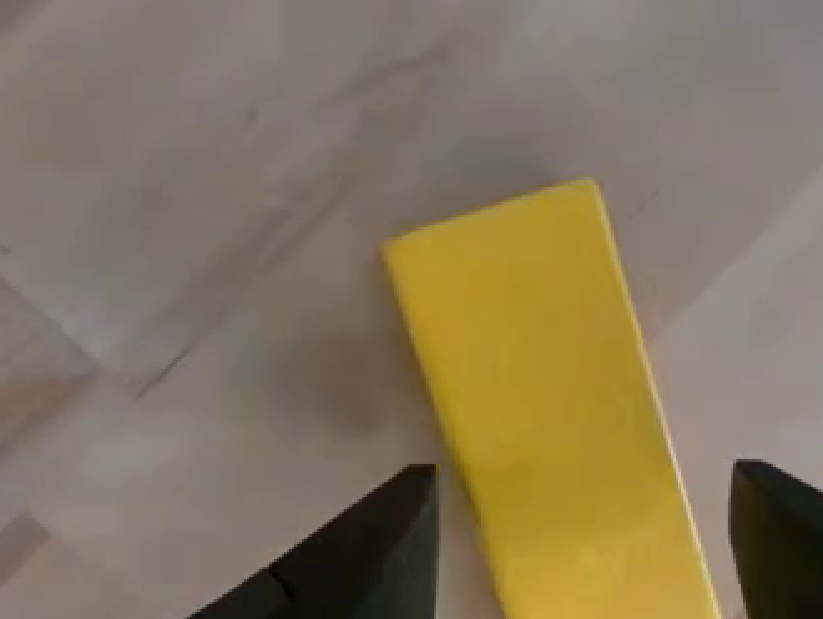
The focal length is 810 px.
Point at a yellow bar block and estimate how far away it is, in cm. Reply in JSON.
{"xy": [564, 480], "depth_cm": 11.0}
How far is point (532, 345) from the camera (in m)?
0.107
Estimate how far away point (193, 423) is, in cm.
11.3
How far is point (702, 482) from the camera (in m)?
0.130
